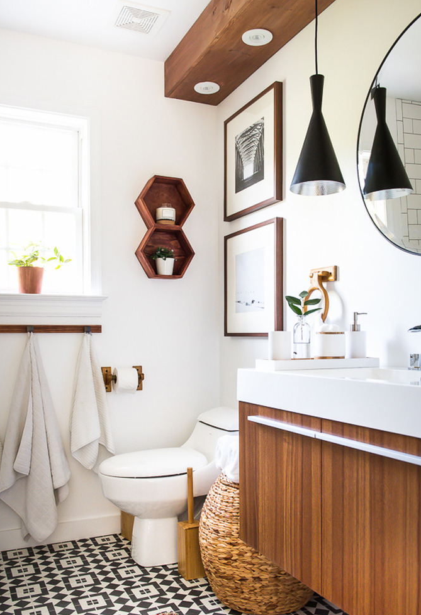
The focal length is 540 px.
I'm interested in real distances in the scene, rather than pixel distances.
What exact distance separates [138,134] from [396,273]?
175 centimetres

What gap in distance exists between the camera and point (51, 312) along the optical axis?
8.91 feet

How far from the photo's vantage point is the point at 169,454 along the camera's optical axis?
8.46ft

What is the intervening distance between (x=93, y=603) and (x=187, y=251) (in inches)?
69.4

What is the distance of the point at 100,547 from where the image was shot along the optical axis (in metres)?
2.60

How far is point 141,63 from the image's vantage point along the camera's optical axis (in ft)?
9.80

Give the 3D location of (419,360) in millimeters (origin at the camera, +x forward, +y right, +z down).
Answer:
(1632, 633, 161)

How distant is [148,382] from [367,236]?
1.49 m

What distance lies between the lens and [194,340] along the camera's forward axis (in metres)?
3.05

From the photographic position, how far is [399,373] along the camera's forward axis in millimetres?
1637

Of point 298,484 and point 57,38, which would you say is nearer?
point 298,484

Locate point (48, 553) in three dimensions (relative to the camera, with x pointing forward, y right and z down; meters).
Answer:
(2.54, -0.77, 1.17)

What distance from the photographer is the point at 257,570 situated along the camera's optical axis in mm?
1869

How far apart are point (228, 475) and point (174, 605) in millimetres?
528

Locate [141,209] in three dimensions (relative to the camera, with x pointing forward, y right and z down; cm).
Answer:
(290, -37, -52)

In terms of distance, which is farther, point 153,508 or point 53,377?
point 53,377

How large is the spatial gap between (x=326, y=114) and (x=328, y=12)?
396mm

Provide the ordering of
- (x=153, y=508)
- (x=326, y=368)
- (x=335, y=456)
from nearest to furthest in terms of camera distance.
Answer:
(x=335, y=456) < (x=326, y=368) < (x=153, y=508)

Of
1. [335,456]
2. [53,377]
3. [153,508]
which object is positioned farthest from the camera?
[53,377]

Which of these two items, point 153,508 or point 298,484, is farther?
point 153,508

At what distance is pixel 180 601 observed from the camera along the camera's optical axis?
2033 mm

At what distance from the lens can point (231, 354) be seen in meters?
2.97

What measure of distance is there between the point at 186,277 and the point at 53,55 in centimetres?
131
